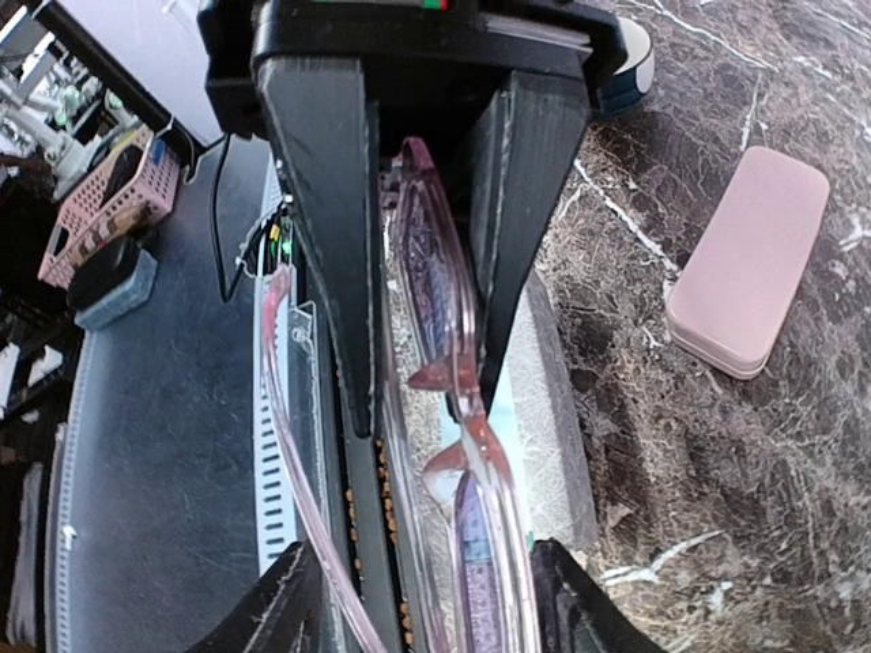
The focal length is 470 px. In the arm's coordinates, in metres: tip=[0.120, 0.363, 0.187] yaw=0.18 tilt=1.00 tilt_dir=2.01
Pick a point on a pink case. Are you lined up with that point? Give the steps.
Pink case: pixel (730, 299)
Going straight down, the gripper lands at: (544, 557)
Gap right in the image ≈ 0.130 m
Gap up in the image ≈ 0.124 m
Image right, in the arm's axes = (cos(yaw), sin(yaw)) = (cos(0.18), sin(0.18)) = (0.984, 0.179)
Image up, in the arm's axes = (-sin(yaw), cos(yaw)) = (-0.179, 0.984)
Move = gap right × image right + gap up × image up = 0.130 × (0.984, 0.179) + 0.124 × (-0.179, 0.984) = (0.106, 0.145) m
Target = tip + move = (0.120, 0.363) + (0.106, 0.145) = (0.226, 0.508) m
Length of the move = √(0.106² + 0.145²) = 0.180 m
Lined up (within 0.02 m)? 0.180 ≥ 0.02, so no
